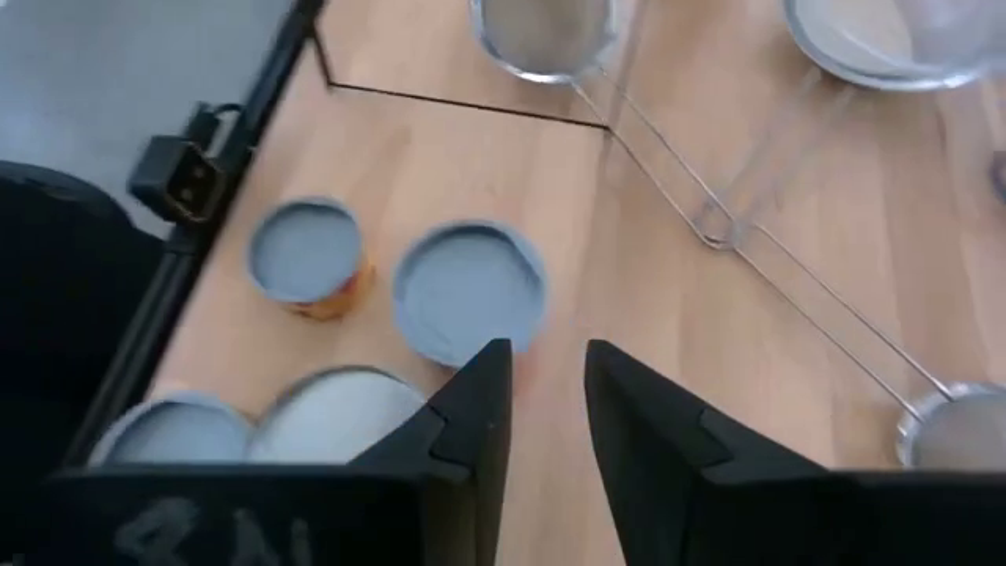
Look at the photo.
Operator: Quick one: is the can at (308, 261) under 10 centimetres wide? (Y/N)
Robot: Y
